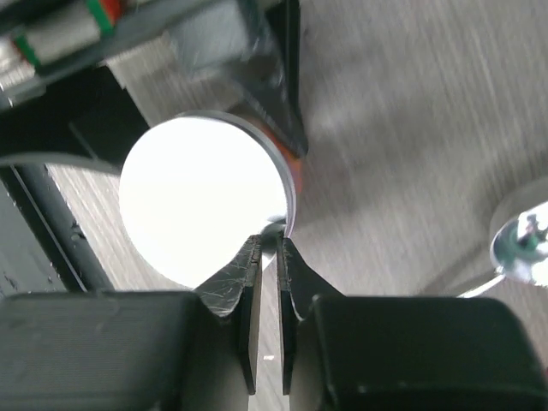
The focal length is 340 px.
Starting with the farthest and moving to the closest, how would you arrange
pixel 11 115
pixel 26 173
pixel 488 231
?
pixel 26 173, pixel 488 231, pixel 11 115

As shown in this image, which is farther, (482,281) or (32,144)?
(482,281)

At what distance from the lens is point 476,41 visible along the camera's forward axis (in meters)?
0.169

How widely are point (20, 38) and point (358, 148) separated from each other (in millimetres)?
160

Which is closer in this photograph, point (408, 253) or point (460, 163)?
point (460, 163)

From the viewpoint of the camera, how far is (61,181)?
0.240m

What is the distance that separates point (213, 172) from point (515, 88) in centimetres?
16.1

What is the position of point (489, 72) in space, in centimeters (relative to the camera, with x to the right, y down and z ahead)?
(11.1, -6.9, 17.2)

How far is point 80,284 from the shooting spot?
0.282m

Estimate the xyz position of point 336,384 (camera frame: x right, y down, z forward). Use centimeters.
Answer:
(0.6, 1.8, 3.3)

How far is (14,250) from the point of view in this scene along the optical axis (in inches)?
10.54

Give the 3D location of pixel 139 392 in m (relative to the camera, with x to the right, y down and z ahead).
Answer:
(-0.013, 0.018, 0.032)

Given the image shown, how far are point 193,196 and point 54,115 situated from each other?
6.8 centimetres

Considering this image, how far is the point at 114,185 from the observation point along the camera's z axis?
0.233 meters

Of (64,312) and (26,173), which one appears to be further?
(26,173)

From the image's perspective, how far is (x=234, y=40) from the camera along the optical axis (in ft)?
0.242

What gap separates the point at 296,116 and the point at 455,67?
8.8 centimetres

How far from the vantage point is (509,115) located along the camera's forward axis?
0.578 feet

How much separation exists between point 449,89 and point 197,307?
0.187 meters

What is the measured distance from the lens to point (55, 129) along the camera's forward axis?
140mm

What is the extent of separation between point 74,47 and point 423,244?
0.198 m

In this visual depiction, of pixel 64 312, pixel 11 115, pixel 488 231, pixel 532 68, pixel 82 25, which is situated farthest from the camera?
pixel 488 231

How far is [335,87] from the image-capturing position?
188mm
